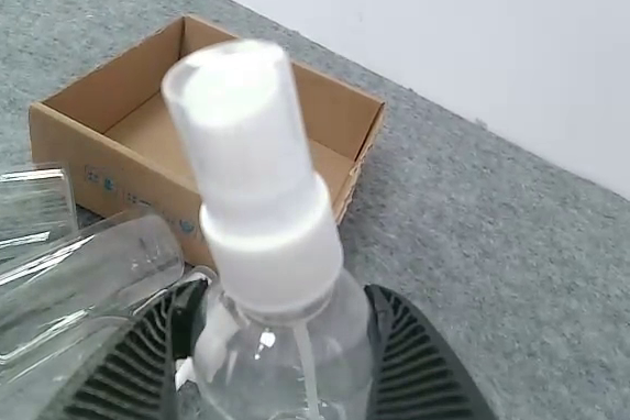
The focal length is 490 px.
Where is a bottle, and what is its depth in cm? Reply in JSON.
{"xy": [3, 321], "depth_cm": 19.9}
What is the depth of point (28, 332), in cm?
20.4
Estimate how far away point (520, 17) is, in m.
0.41
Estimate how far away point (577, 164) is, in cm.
44.7
